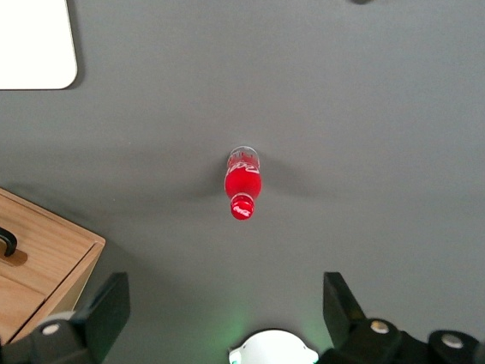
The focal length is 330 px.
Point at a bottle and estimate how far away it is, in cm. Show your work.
Position in the image: (243, 181)
Edge pixels: (224, 182), (260, 182)
Size in the image = 260 - 224 = 36 px
Physical size ≈ 4.7 cm
Depth = focal length · physical size / size in the image = 330 · 4.7 / 36 = 43.1 cm
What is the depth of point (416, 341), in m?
0.095
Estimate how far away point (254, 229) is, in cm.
60.2
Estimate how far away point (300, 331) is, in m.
0.678
